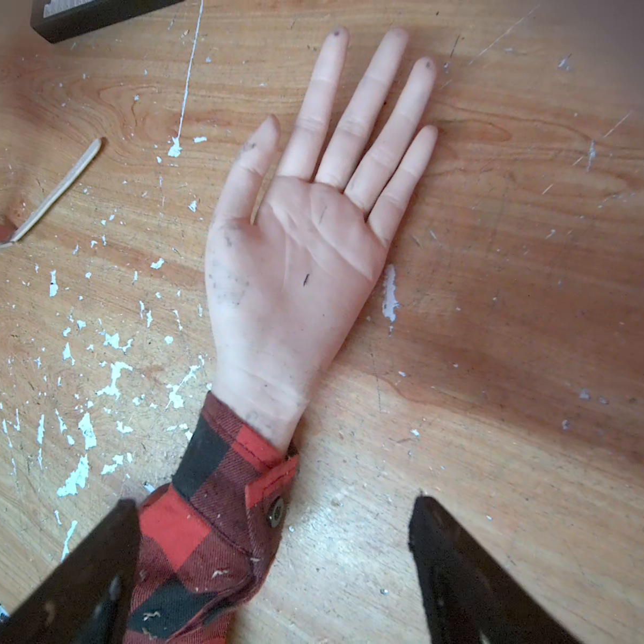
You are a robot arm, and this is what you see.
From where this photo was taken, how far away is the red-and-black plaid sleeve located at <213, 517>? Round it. 16 centimetres
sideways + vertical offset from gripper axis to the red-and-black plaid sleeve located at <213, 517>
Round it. Left by 3 centimetres, down by 6 centimetres
